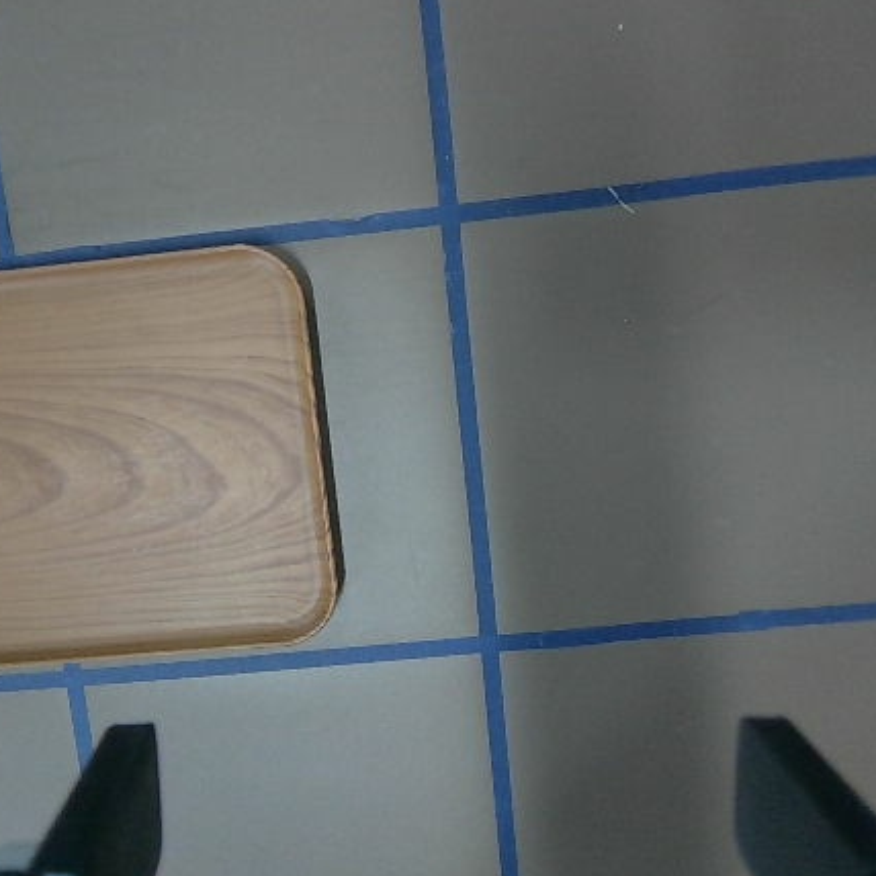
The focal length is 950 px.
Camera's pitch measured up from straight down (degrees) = 10
